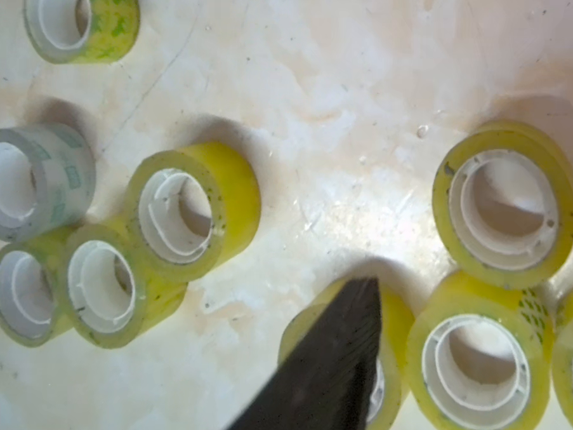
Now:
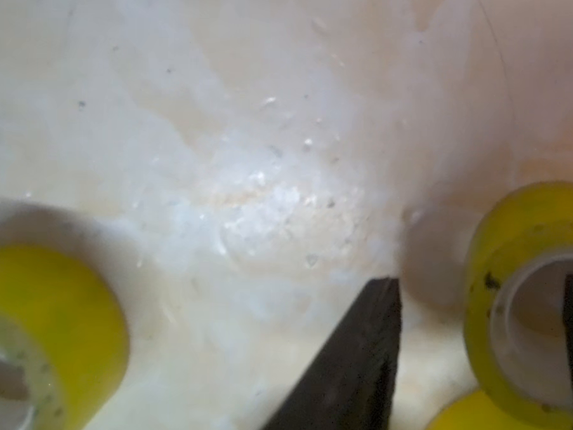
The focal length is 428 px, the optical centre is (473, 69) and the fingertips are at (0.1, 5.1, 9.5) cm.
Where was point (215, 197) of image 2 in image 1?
[311, 117]
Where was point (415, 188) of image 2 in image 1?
[425, 114]
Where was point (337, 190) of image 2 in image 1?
[378, 114]
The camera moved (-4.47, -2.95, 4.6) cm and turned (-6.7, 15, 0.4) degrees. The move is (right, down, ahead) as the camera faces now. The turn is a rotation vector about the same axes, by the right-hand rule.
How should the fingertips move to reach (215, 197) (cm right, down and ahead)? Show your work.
Same point in image 1: (311, 117)
Lens distortion: small
With the camera's turn undone = (311, 117) rotated by (6.7, -15, -0.4) degrees = (167, 72)
Parallax in y = 72 - 197 = -125 px
Pixels from centre = 72 - 69 = 3 px
Depth = (focal length * move down - pixels from centre * move ahead) / parallax = (428 * (-2.95) - 3 * 4.6) / (-125) = (-1262.6 - 13.8) / (-125) = -1276.4 / (-125) = 10.2 cm
Right of the camera: about -6.2 cm
Down from the camera: about 2.9 cm
From the fingertips = (right, down, depth) - fingertips = (-6.2, 2.9, 10.2) - (0.1, 5.1, 9.5) = (-6.3, -2.2, 0.7) cm
Would closing now pinch that exact spot? no
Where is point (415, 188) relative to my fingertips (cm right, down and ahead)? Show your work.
Same point in image 1: (425, 114)
Lens distortion: small
With the camera's turn undone = (425, 114) rotated by (6.7, -15, -0.4) degrees = (306, 66)
Parallax in y = 66 - 188 = -122 px
Pixels from centre = 66 - 69 = -3 px
Depth = (focal length * move down - pixels from centre * move ahead) / parallax = (428 * (-2.95) - (-3) * 4.6) / (-122) = (-1262.6 - (-13.8)) / (-122) = -1248.8 / (-122) = 10.2 cm
Right of the camera: about -1.4 cm
Down from the camera: about 2.6 cm
From the fingertips = (right, down, depth) - fingertips = (-1.4, 2.6, 10.2) - (0.1, 5.1, 9.5) = (-1.5, -2.5, 0.7) cm
Would closing now pinch that exact spot? no
